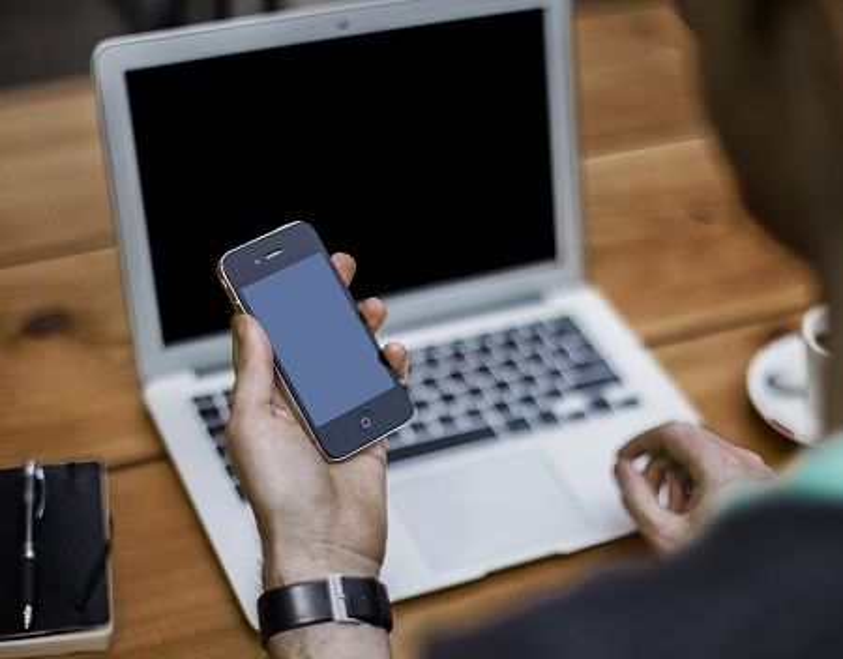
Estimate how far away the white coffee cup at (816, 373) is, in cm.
104.4
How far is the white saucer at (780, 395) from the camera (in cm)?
109.4
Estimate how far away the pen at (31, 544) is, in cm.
98.7
